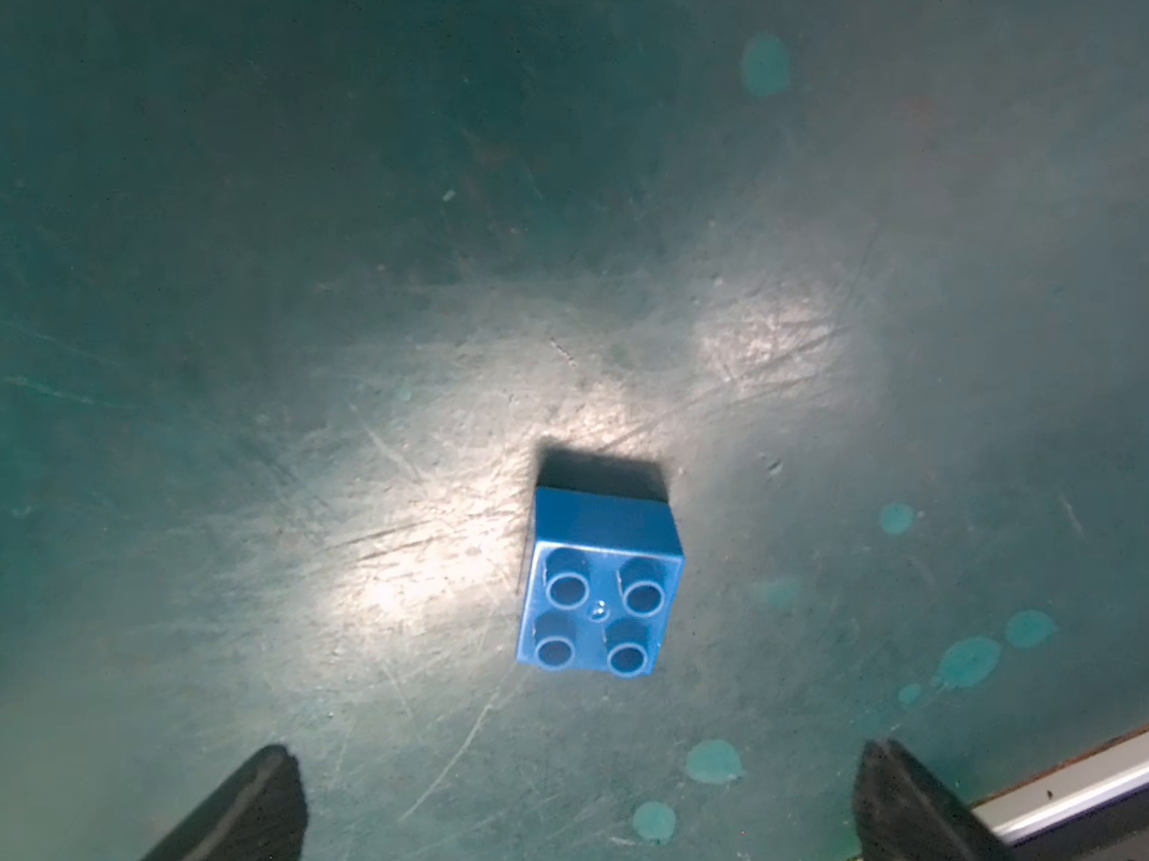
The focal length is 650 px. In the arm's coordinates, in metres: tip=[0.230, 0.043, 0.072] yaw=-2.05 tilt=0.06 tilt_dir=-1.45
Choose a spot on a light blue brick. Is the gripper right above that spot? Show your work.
Light blue brick: at (605, 541)
Going straight down, the gripper lands at: (548, 587)
Error right in the image ≈ 0.012 m
Error up in the image ≈ 0.007 m
Image right, in the arm's axes = (cos(yaw), sin(yaw)) = (cos(-2.05), sin(-2.05)) = (-0.461, -0.887)
Image up, in the arm's axes = (-sin(yaw), cos(yaw)) = (0.887, -0.461)
Move = error right · image right + error up · image up = 0.012 · (-0.461, -0.887) + 0.007 · (0.887, -0.461) = (0.001, -0.014) m
New position = tip + move = (0.230, 0.043) + (0.001, -0.014) = (0.231, 0.029) m
Distance to move = √(0.001² + (-0.014)²) = 0.014 m
Lined up (within 0.02 m)? 0.014 < 0.02, so yes
